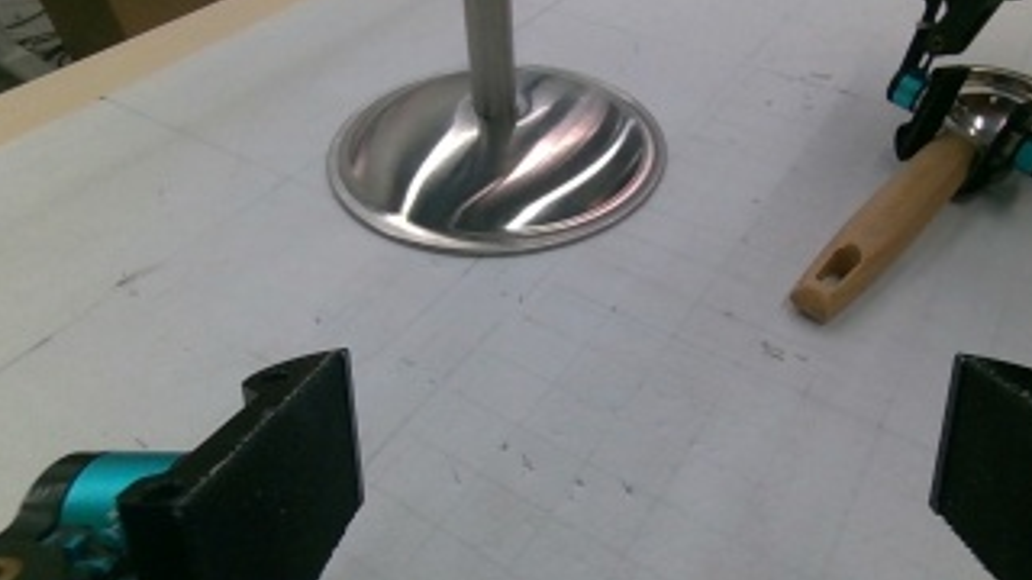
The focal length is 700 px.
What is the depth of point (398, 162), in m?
0.30
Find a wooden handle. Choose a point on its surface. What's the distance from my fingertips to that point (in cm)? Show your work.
Where the fingertips would meet: at (637, 397), depth ≈ 11.4 cm
Wooden handle: at (882, 227), depth ≈ 25.7 cm
Ahead = object depth - fingertip depth = 25.7 - 11.4 = 14.3 cm
Right of the fingertips ≈ 10.2 cm
Down from the fingertips ≈ -5.3 cm
Straight-line distance = sqrt(ahead^2 + right^2 + down^2) = sqrt(14.3^2 + 10.2^2 + (-5.3)^2) = 18.3 cm
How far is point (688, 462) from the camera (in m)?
0.21
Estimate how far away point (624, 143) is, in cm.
31.3
